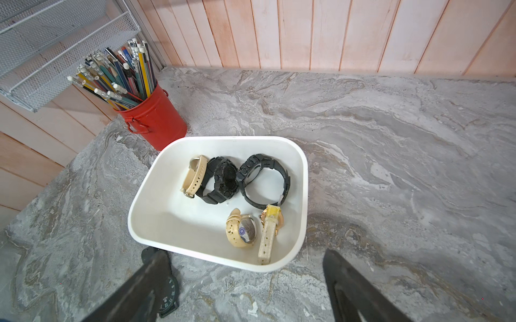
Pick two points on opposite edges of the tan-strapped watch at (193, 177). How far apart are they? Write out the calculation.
Physical span ≈ 7.6 cm
Edge pixels: (188, 196), (201, 155)
Span in pixels = √((201 - 188)² + (196 - 155)²) = 43 px
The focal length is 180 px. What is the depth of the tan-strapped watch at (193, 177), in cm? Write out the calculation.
Distance from the camera = focal length · physical span / span in pixels = 180 · 7.6 / 43 = 31.8 cm
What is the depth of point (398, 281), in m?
0.201
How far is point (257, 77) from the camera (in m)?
0.487
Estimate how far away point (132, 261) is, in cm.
29.7
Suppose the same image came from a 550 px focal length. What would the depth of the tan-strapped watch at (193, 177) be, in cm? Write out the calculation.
Distance from the camera = focal length · physical span / span in pixels = 550 · 7.6 / 43 = 97.2 cm
